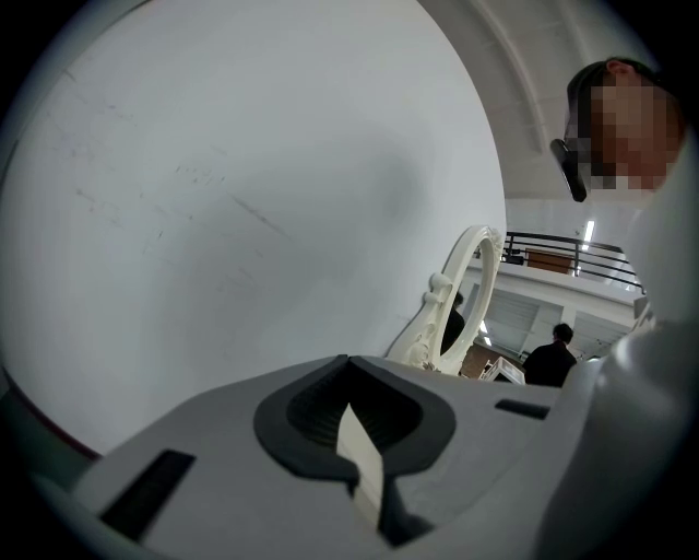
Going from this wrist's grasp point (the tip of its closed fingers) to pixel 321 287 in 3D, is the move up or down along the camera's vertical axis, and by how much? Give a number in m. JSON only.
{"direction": "up", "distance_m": 0.036}

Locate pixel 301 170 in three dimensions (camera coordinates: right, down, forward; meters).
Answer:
(-0.073, -0.167, 0.224)

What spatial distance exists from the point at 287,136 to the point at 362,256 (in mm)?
244

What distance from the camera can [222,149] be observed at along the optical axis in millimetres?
160

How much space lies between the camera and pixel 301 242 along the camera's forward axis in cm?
25.1

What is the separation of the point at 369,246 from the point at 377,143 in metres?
0.216

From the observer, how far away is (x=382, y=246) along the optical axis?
1.109 feet

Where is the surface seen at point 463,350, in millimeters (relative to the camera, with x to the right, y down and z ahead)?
(575, 368, 689)

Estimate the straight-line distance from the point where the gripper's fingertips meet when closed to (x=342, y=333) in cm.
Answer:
23.1

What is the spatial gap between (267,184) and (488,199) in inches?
39.24

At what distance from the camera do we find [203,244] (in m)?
0.179

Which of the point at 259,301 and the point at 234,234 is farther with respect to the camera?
the point at 259,301

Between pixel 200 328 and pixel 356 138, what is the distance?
1.376 ft

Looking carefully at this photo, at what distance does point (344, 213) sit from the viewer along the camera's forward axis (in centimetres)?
27.8

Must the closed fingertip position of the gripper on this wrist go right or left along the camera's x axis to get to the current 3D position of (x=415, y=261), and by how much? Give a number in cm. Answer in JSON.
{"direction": "right", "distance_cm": 16.4}

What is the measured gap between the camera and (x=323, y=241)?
269mm

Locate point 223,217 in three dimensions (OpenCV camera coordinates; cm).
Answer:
(-17.2, -8.3, 18.5)

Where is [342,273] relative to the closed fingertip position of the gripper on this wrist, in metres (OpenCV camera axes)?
(-0.021, -0.060, 0.191)

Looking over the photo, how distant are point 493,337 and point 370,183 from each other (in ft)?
26.702

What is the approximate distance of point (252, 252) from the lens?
21.6cm

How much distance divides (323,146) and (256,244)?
0.196 m

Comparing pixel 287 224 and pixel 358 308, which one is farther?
pixel 358 308

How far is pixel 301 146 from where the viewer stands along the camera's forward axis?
214mm

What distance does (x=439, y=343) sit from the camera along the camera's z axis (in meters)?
0.489

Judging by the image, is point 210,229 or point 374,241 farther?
point 374,241

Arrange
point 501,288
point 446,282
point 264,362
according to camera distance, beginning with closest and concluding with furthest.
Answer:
point 264,362, point 446,282, point 501,288

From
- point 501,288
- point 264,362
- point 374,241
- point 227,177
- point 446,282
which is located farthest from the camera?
point 501,288
